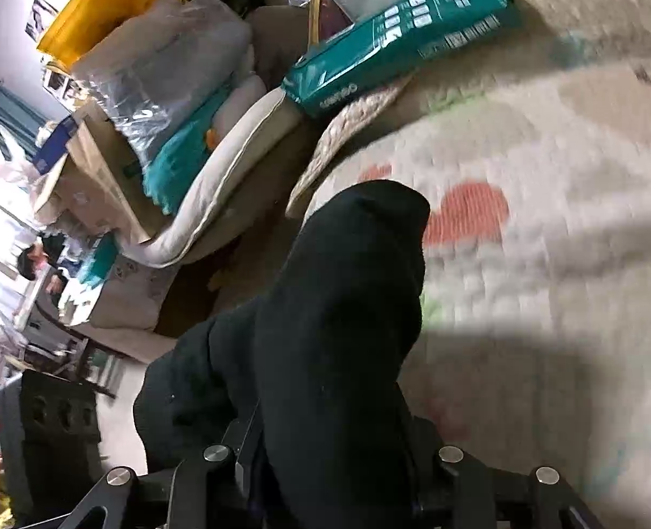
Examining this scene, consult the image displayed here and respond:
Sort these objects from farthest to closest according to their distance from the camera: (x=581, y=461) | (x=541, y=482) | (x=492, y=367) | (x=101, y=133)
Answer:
(x=101, y=133)
(x=492, y=367)
(x=581, y=461)
(x=541, y=482)

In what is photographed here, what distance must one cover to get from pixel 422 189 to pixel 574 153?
0.139m

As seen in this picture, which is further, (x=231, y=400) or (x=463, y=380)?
(x=463, y=380)

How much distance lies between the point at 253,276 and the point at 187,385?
0.997 m

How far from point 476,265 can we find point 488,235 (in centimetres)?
2.2

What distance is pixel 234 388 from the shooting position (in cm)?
12.8

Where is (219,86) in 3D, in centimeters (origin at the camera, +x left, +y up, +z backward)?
(20.5, 35.8, -56.6)

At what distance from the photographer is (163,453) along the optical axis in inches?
5.19

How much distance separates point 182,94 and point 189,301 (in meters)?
0.805

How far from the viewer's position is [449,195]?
0.259 meters

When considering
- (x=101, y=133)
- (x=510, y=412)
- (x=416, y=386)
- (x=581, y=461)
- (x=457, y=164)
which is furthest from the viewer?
(x=101, y=133)

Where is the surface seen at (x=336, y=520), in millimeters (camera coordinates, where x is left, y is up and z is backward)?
(-3, -65, -67)

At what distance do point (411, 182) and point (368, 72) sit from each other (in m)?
0.168

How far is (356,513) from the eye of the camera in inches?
2.62

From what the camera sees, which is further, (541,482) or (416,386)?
(416,386)

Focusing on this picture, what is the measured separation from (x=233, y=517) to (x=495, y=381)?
16.5cm

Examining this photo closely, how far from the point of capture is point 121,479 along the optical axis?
5.9cm

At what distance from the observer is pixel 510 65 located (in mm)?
281

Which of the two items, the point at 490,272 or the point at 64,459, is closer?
the point at 64,459

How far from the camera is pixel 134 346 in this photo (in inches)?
41.34

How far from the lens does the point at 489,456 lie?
147mm

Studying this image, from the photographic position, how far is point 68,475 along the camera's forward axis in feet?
0.363

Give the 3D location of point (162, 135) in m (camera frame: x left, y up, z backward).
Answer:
(0.290, 0.241, -0.517)
